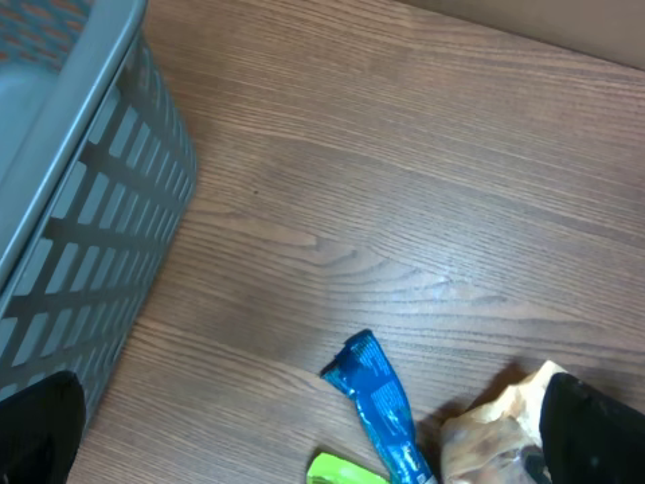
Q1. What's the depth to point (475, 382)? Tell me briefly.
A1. 40.9cm or so.

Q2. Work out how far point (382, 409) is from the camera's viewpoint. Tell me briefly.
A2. It's about 37.5cm away.

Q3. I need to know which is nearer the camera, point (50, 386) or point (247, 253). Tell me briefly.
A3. Point (50, 386), it seems.

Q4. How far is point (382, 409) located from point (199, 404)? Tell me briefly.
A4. Looks like 16.9cm.

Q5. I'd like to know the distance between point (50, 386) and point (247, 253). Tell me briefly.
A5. Roughly 33.9cm in a straight line.

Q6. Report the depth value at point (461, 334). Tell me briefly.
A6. Maybe 41.4cm.

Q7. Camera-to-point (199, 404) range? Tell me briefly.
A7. Close to 40.4cm.

